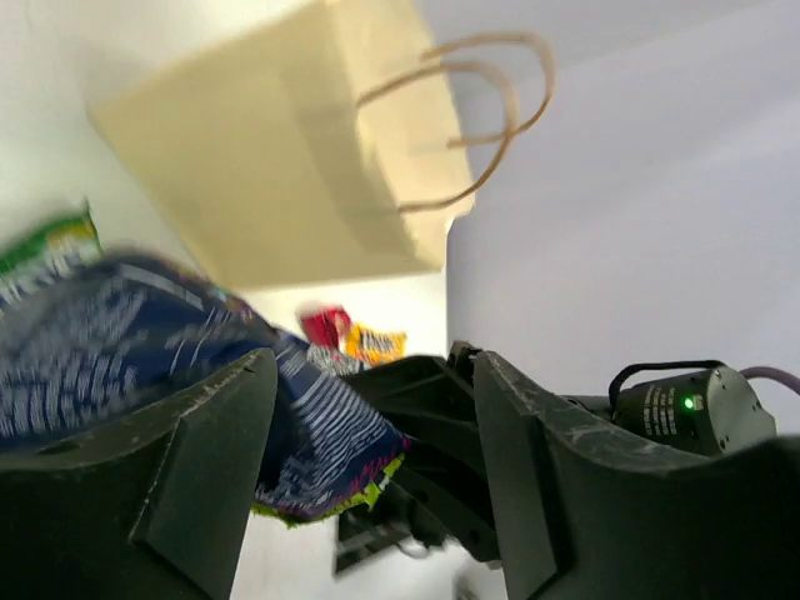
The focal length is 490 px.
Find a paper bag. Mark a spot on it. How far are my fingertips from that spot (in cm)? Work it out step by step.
Where the fingertips would meet: at (372, 360), depth ≈ 14.9 cm
Paper bag: at (298, 149), depth ≈ 34.5 cm
Ahead = object depth - fingertip depth = 34.5 - 14.9 = 19.6 cm
Right of the fingertips ≈ -6.0 cm
Down from the fingertips ≈ -12.6 cm
Straight-line distance = √(ahead² + right² + down²) = √(19.6² + (-6.0)² + (-12.6)²) = 24.1 cm
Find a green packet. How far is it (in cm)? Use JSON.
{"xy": [65, 244], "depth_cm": 38.4}
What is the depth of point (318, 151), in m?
0.34
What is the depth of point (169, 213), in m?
0.47
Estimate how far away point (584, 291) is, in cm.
88.8
